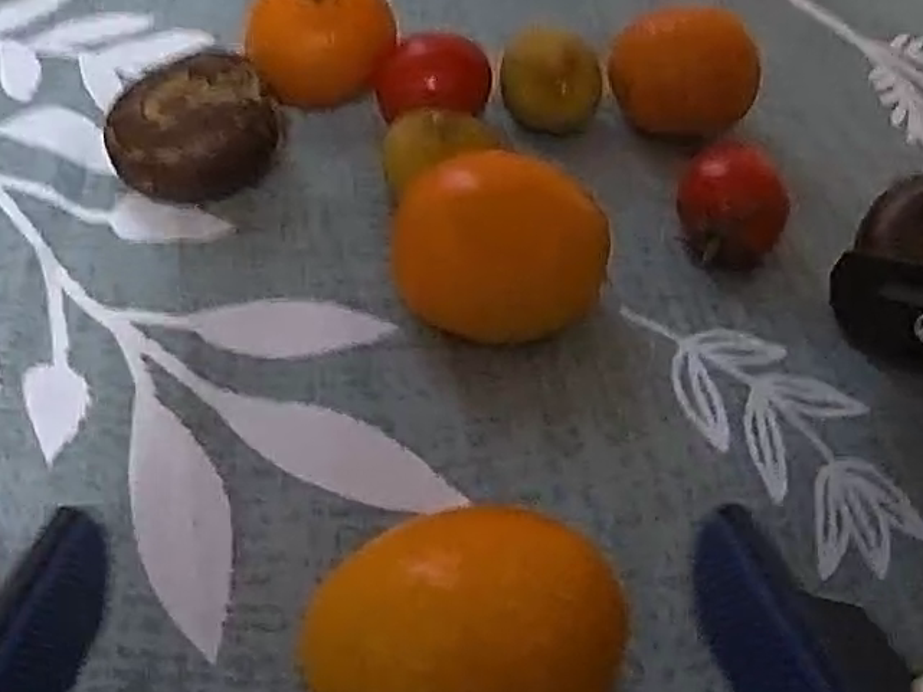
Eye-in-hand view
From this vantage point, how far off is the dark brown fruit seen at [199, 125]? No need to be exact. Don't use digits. Eight inches
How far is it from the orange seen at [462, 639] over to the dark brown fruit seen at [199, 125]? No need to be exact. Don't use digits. Five inches
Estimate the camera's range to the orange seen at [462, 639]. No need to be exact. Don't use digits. Four inches
